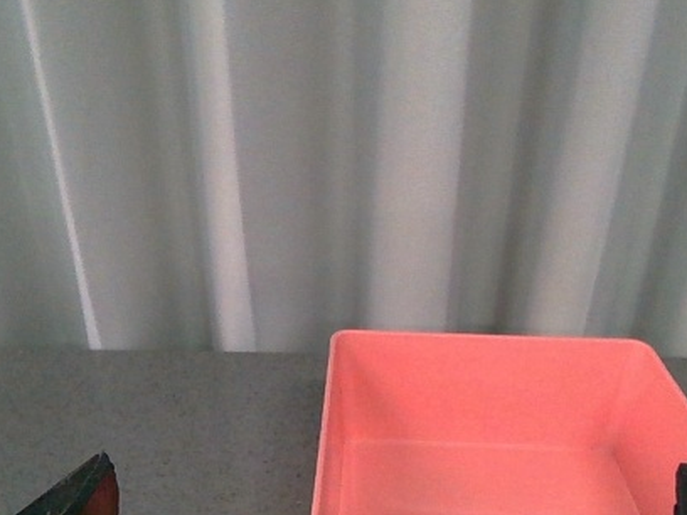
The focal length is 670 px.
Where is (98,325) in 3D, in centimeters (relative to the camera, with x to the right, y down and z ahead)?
(-25.1, 7.0, 67.7)

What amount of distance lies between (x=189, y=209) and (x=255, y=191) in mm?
82

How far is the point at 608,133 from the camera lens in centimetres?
57.6

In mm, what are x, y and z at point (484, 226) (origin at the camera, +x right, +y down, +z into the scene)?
(135, -29, 654)

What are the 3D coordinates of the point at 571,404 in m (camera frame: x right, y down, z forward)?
(0.182, 0.118, 0.530)

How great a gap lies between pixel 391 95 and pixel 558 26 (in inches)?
5.72

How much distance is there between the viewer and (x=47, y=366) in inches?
25.79

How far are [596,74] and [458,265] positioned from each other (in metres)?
0.203

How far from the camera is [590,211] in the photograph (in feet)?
1.992

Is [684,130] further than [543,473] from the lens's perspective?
Yes

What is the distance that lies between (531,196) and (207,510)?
0.400m

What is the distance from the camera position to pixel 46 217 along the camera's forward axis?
659mm

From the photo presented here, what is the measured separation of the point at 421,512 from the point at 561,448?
0.468 feet

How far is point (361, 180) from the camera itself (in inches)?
25.03

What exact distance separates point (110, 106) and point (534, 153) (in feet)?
1.248

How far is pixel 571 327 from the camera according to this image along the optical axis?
66.3cm

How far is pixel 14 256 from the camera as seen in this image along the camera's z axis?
682 millimetres

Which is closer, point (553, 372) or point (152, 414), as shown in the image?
point (553, 372)

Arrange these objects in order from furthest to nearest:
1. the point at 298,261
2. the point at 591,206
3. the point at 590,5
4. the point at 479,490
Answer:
the point at 298,261
the point at 591,206
the point at 590,5
the point at 479,490

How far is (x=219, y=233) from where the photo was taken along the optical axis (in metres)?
0.638

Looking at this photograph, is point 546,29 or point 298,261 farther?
point 298,261

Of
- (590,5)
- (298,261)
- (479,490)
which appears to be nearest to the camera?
(479,490)

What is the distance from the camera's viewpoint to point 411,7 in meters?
0.549
